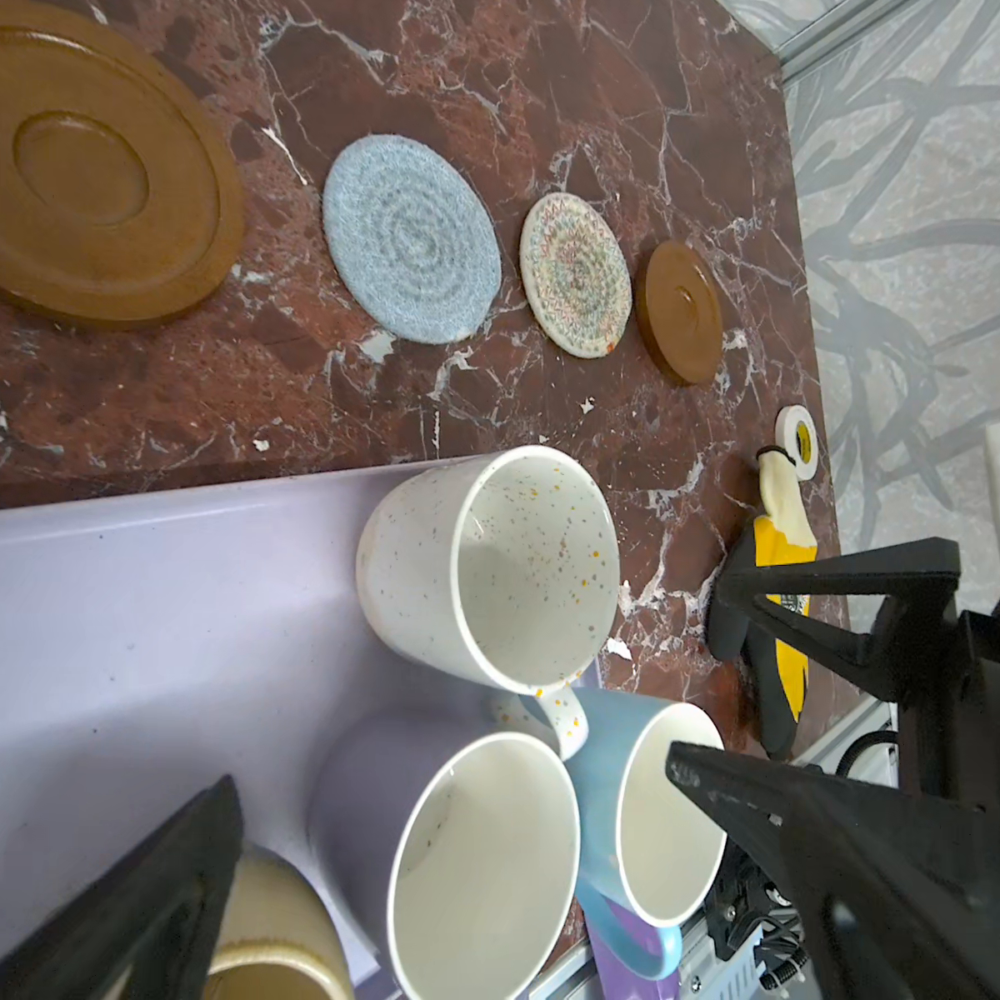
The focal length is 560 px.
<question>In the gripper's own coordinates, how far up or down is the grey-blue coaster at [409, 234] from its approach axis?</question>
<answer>up by 7.1 cm</answer>
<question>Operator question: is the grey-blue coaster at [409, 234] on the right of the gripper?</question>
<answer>no</answer>
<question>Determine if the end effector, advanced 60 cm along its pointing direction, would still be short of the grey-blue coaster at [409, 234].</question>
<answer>no</answer>
